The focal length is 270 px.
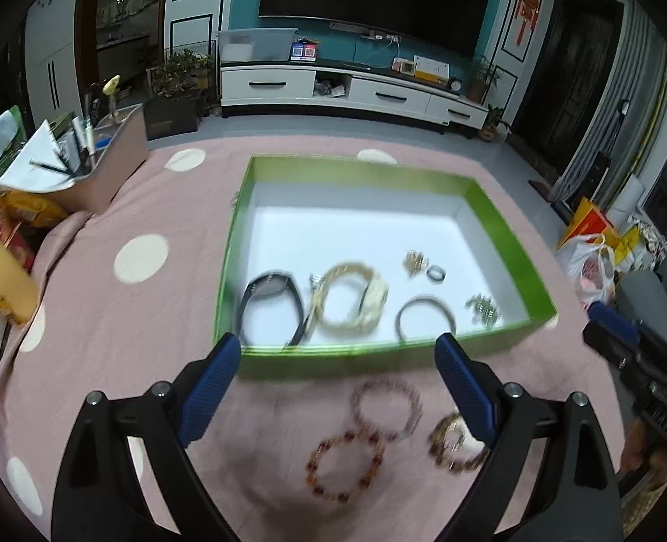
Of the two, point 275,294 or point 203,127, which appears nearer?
point 275,294

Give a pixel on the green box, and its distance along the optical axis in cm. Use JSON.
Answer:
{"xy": [294, 360], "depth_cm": 14.4}

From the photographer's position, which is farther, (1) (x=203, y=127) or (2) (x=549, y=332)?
(1) (x=203, y=127)

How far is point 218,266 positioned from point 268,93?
1.622 metres

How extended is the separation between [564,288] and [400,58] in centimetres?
202.8

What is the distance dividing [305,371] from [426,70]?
7.514 ft

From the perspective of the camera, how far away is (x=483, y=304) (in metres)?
0.257

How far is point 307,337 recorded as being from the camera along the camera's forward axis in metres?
0.211

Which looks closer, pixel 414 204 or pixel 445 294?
pixel 445 294

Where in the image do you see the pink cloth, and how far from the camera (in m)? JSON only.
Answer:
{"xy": [121, 334], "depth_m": 0.184}

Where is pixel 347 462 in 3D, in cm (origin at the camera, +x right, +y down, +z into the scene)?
(1.0, 14.2, 15.9)

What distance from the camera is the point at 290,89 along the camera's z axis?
138.6 cm

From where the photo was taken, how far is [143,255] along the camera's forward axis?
0.240 metres

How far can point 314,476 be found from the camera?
150 mm

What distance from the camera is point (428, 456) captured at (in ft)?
0.542

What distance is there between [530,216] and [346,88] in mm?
1466

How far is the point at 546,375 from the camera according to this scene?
8.47 inches

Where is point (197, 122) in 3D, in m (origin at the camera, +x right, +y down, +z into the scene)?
(-0.860, -0.923, 1.318)

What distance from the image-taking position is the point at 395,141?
5.065ft
